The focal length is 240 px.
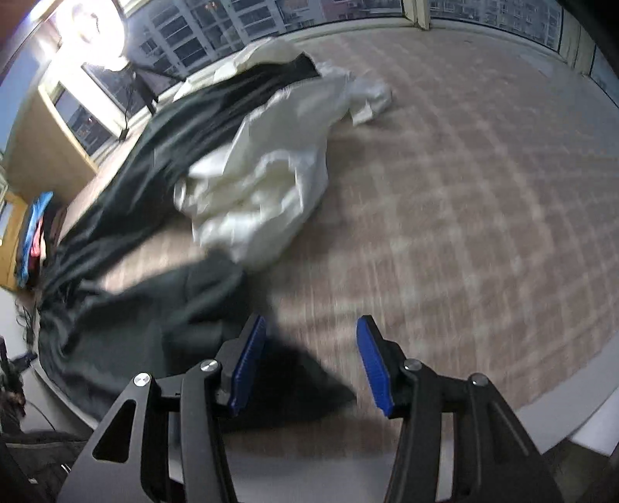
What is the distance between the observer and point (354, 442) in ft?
0.44

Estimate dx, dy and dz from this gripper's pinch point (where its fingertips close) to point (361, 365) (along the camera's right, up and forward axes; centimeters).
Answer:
(3.5, -3.9, 2.4)

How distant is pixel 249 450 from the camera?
147 mm

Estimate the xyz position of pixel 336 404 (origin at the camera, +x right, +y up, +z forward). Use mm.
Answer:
(18, -102, 145)

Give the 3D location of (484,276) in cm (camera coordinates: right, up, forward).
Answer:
(13.3, -1.3, 14.6)

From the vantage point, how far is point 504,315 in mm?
132

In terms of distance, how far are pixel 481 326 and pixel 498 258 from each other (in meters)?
0.06

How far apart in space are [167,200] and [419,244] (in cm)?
26.4

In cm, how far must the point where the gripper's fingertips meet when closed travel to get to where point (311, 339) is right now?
4.5

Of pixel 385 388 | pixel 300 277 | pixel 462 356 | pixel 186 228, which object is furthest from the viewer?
pixel 186 228

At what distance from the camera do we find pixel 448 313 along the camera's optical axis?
147mm

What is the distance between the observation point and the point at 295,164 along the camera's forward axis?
0.18 metres

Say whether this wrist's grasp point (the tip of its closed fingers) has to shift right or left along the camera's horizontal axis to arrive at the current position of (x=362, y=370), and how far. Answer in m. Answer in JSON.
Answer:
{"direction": "right", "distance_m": 0.035}

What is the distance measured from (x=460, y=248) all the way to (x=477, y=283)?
30mm

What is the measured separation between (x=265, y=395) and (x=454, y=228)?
19.4cm

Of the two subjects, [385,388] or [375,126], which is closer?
[385,388]

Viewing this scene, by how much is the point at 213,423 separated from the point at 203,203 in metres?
0.19

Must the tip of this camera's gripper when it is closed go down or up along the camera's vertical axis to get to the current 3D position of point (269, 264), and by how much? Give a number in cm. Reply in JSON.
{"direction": "up", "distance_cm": 3.2}

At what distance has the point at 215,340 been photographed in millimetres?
154

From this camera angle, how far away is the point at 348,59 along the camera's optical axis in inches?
11.65

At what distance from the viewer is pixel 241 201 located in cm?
19.7

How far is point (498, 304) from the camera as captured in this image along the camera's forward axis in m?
0.14

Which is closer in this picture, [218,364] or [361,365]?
[218,364]

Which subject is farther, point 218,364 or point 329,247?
point 329,247

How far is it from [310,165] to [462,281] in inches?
5.98

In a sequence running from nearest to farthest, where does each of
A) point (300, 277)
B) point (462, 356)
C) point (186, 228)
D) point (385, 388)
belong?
1. point (385, 388)
2. point (462, 356)
3. point (300, 277)
4. point (186, 228)

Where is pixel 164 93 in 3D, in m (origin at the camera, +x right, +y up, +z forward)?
(-0.401, 0.455, 0.441)
